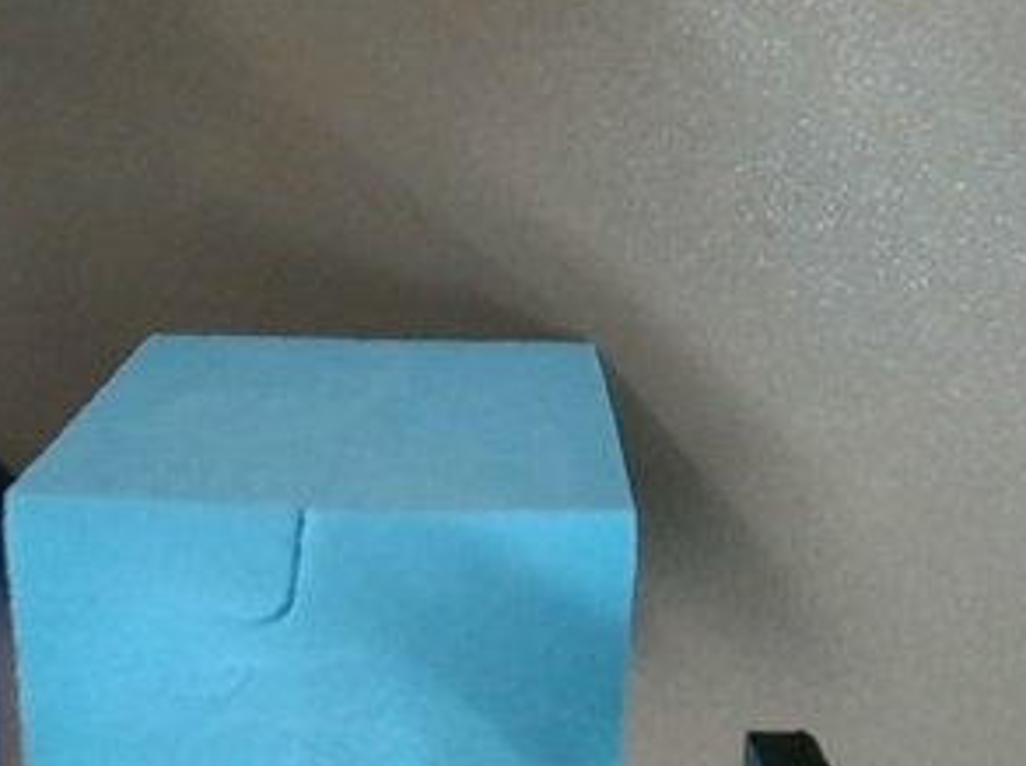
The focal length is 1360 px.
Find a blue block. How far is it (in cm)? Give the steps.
Location: (323, 575)
Edges: (22, 682), (621, 693)
Apparent size = √((621 − 22)² + (693 − 682)²) = 599 px
Actual size ≈ 5.8 cm
Depth = focal length × actual size / apparent size = 1360 × 5.8 / 599 = 13.2 cm
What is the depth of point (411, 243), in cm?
17.7
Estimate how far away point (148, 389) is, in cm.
15.8
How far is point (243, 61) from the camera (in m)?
0.17
